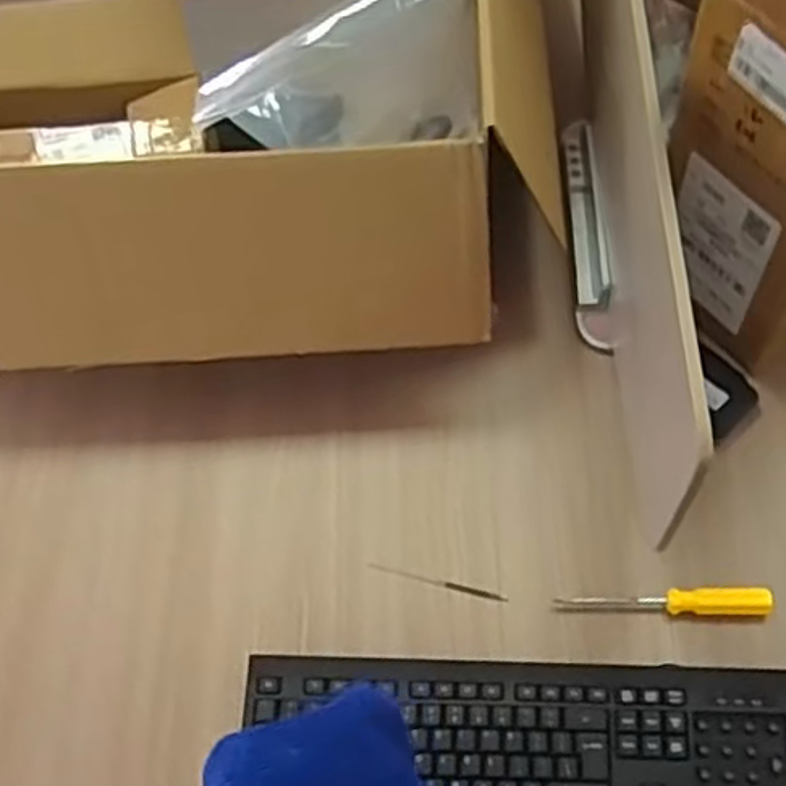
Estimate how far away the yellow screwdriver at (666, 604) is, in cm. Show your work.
Edges: (554, 604), (775, 604)
Physical span across the view ≈ 19.0 cm
Apparent span = 775 - 554 = 221 px
Focal length ≈ 910 px
Distance from the camera = focal length × physical span / apparent span = 910 × 19.0 / 221 = 78.2 cm
